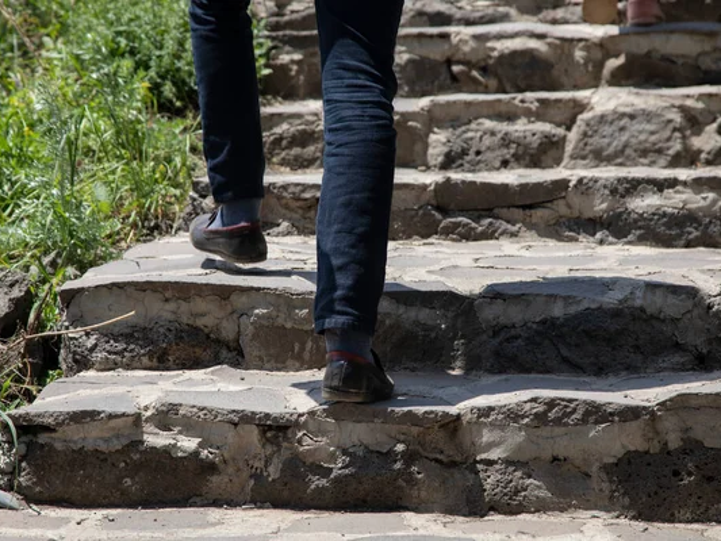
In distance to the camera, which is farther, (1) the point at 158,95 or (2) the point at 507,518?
(1) the point at 158,95

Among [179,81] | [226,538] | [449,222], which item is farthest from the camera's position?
[179,81]

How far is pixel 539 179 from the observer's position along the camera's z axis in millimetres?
6615

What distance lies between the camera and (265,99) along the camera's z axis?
315 inches

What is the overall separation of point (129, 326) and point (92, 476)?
691mm

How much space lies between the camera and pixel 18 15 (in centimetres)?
976

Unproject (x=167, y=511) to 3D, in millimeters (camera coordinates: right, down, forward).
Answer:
(-412, 514, 4389)

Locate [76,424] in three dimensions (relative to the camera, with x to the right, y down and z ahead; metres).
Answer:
(-0.62, 0.33, 4.47)

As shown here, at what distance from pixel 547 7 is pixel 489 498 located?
4698 millimetres

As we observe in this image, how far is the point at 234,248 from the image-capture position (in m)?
5.23

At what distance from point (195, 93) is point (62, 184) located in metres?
2.08

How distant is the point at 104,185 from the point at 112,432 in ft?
8.41

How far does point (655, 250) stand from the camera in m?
6.23

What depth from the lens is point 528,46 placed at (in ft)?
25.6

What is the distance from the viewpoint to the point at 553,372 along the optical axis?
487 centimetres

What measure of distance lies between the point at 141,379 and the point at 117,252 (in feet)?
5.04

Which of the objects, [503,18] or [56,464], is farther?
[503,18]

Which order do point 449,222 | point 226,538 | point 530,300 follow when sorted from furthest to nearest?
1. point 449,222
2. point 530,300
3. point 226,538

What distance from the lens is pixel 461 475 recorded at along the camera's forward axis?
4.38 metres

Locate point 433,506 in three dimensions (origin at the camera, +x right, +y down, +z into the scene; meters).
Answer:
(0.15, 0.50, 4.37)

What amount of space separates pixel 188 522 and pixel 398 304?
0.98m

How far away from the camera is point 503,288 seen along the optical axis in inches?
197

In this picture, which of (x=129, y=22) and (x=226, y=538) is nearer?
(x=226, y=538)
